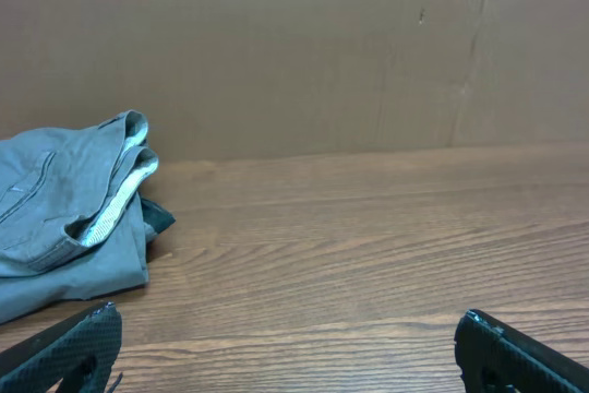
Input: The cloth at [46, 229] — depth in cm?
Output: 31.0cm.
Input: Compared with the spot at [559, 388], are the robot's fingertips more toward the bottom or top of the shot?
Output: Top.
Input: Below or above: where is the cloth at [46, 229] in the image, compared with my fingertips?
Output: Above.
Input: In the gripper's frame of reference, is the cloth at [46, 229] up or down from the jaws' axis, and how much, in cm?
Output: Down 9.0cm.
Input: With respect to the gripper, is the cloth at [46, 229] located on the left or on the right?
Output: Left.
